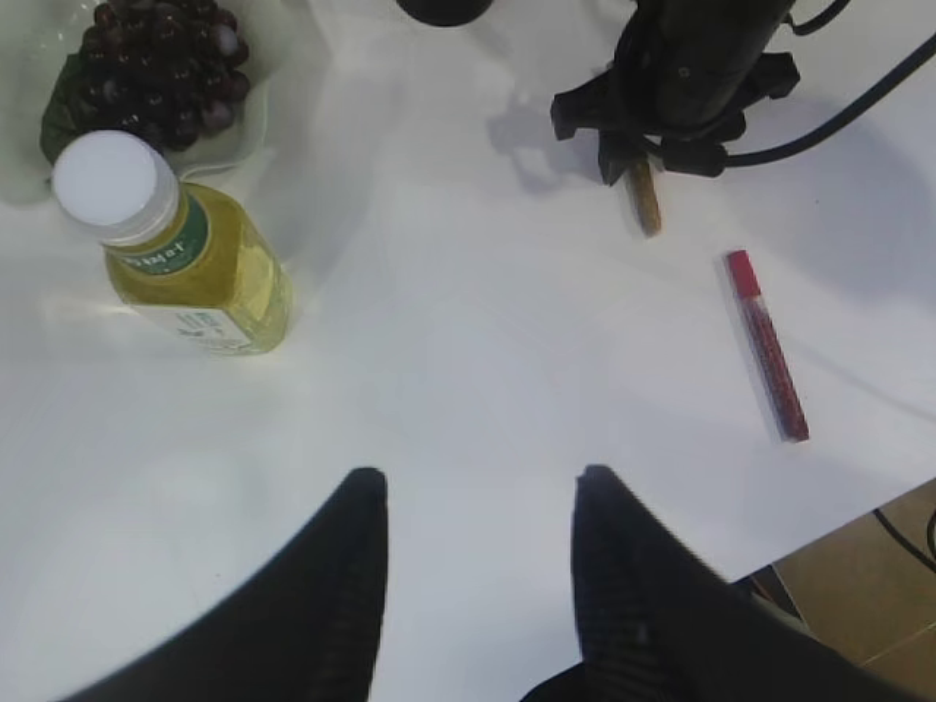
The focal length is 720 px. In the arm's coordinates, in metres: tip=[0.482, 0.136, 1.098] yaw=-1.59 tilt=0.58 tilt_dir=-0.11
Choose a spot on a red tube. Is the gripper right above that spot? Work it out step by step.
Red tube: pixel (768, 344)
Going straight down, the gripper lands at: (440, 490)
Error right in the picture ≈ 0.213 m
Error up in the picture ≈ 0.096 m
Picture right, in the arm's axes = (cos(yaw), sin(yaw)) = (cos(-1.59), sin(-1.59)) = (-0.019, -1.000)
Picture up, in the arm's axes = (-sin(yaw), cos(yaw)) = (1.000, -0.019)
Move = error right * picture right + error up * picture up = 0.213 * (-0.019, -1.000) + 0.096 * (1.000, -0.019) = (0.092, -0.215) m
New position = tip + move = (0.482, 0.136) + (0.092, -0.215) = (0.574, -0.079) m
Length of the move = sqrt(0.092^2 + (-0.215)^2) = 0.234 m
Lined up (within 0.02 m)? 0.234 >= 0.02, so no
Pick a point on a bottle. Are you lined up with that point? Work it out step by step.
Bottle: pixel (183, 249)
Going straight down, the gripper lands at: (440, 490)
Error right in the picture ≈ -0.114 m
Error up in the picture ≈ 0.101 m
Picture right, in the arm's axes = (cos(yaw), sin(yaw)) = (cos(-1.59), sin(-1.59)) = (-0.019, -1.000)
Picture up, in the arm's axes = (-sin(yaw), cos(yaw)) = (1.000, -0.019)
Move = error right * picture right + error up * picture up = -0.114 * (-0.019, -1.000) + 0.101 * (1.000, -0.019) = (0.103, 0.112) m
New position = tip + move = (0.482, 0.136) + (0.103, 0.112) = (0.585, 0.248) m
Length of the move = sqrt(0.103^2 + 0.112^2) = 0.152 m
Lined up (within 0.02 m)? 0.152 >= 0.02, so no
